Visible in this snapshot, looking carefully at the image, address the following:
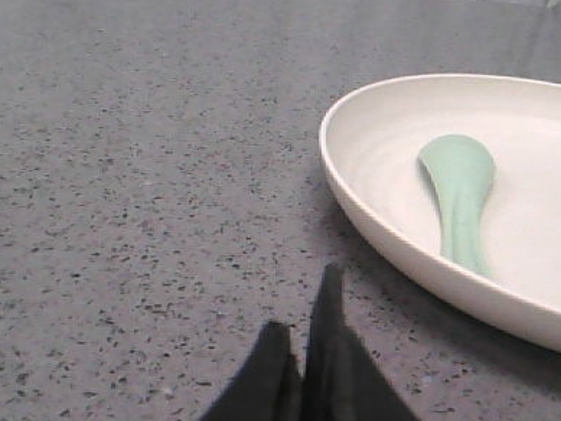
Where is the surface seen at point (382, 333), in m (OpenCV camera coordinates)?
(0.034, 0.041, 0.232)

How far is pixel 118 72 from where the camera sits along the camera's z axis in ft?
1.38

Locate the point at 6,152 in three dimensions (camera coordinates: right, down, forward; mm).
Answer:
(-119, -25, 315)

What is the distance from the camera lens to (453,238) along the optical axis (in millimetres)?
280

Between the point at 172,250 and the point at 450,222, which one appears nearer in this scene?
the point at 172,250

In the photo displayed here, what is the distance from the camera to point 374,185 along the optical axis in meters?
0.32

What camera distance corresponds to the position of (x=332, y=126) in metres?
0.31

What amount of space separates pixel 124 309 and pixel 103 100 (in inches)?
7.09

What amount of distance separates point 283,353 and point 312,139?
268mm

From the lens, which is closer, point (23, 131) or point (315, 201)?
point (315, 201)

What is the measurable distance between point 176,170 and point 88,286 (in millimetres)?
92

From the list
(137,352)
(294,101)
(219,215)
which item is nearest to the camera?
(137,352)

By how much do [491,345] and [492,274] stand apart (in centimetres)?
4.0

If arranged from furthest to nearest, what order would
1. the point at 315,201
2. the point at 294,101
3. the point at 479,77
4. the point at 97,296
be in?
the point at 294,101
the point at 479,77
the point at 315,201
the point at 97,296

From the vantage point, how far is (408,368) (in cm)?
21.7

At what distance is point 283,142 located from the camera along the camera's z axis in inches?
14.20

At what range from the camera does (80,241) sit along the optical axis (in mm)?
260

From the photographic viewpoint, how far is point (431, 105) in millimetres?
374

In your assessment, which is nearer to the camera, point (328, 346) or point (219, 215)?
point (328, 346)

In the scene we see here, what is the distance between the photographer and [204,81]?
0.42 metres

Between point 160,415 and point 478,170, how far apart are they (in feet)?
0.62

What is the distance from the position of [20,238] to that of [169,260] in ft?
0.17

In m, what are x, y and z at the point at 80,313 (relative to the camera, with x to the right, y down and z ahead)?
(-0.063, 0.032, 0.225)
